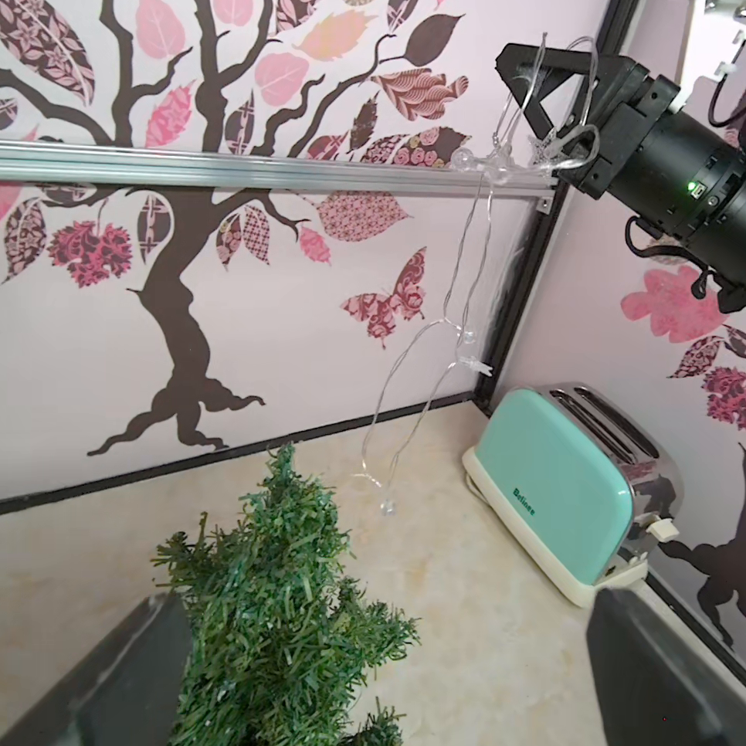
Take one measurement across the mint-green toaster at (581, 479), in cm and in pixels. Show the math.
Actual size ≈ 23.4 cm
Opposite edges: (516, 537), (640, 428)
Apparent size = sqrt((640 - 516)^2 + (537 - 428)^2) = 165 px
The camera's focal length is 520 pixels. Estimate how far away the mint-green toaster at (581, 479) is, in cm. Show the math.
Distance from the camera = focal length * actual size / apparent size = 520 * 23.4 / 165 = 73.7 cm
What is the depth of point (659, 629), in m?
0.08
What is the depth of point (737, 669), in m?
0.75
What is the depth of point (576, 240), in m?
0.93
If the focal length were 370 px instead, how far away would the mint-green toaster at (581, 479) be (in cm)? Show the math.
Distance from the camera = focal length * actual size / apparent size = 370 * 23.4 / 165 = 52.5 cm
